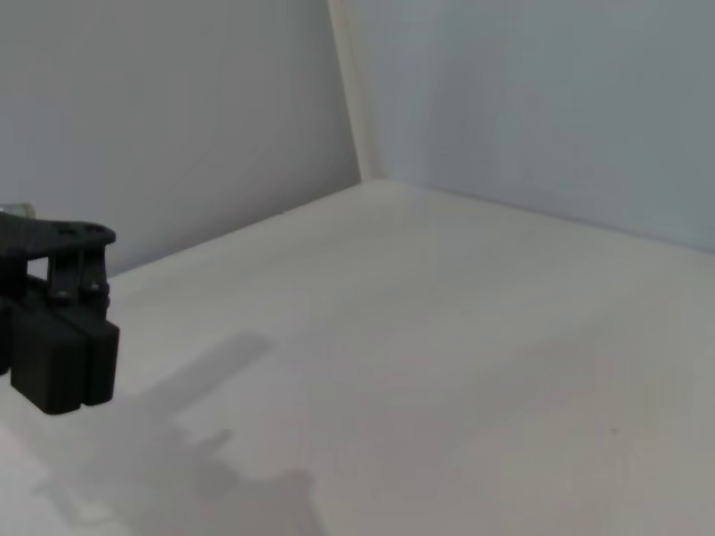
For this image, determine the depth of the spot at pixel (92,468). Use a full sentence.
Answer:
From where the picture was taken, the spot at pixel (92,468) is about 0.426 m away.
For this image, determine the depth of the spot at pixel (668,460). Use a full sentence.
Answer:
From where the picture was taken, the spot at pixel (668,460) is about 0.360 m away.
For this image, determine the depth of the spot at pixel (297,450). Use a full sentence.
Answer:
From where the picture was taken, the spot at pixel (297,450) is about 0.410 m away.
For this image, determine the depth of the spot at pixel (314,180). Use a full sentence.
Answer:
From where the picture was taken, the spot at pixel (314,180) is about 0.819 m away.
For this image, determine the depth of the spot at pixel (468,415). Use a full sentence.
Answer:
From where the picture was taken, the spot at pixel (468,415) is about 0.415 m away.
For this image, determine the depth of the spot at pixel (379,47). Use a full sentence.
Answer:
From where the picture was taken, the spot at pixel (379,47) is about 0.746 m away.
